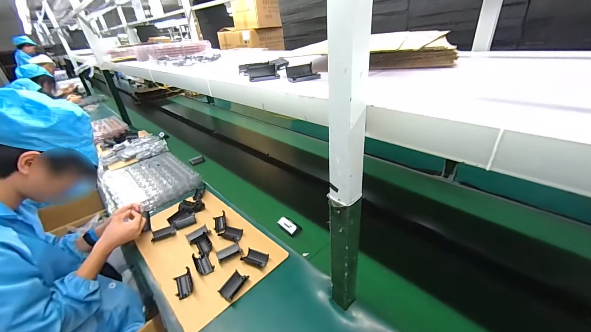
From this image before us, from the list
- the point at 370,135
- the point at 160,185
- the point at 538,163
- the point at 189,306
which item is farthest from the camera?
the point at 160,185

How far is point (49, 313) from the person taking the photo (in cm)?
59.1

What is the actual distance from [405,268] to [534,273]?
0.318 meters

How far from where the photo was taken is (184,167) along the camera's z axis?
44.52 inches

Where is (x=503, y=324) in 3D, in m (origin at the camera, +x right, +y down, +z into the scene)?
(0.502, 0.383, 0.605)

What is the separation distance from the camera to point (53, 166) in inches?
28.02

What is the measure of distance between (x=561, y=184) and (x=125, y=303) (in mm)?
1093

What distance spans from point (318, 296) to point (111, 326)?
677mm

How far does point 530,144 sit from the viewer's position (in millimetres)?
251

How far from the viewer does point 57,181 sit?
730 mm

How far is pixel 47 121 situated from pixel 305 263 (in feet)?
2.269

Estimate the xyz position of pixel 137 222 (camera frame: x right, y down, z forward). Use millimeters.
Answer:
(-492, 178, 785)

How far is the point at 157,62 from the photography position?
3.557 ft

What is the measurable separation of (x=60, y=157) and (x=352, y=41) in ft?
2.856

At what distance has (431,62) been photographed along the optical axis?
1.951ft

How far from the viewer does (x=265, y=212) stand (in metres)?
0.898

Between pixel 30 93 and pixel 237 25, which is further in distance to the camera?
pixel 237 25

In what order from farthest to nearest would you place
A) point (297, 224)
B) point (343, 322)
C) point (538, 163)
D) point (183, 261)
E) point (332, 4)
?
point (297, 224)
point (183, 261)
point (343, 322)
point (332, 4)
point (538, 163)

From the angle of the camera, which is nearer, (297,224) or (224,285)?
(224,285)

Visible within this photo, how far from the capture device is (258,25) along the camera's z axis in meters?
2.012

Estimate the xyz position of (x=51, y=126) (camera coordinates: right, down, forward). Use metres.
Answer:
(-0.555, -0.091, 0.573)

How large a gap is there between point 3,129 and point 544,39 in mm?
1717

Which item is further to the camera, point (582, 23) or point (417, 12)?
point (417, 12)
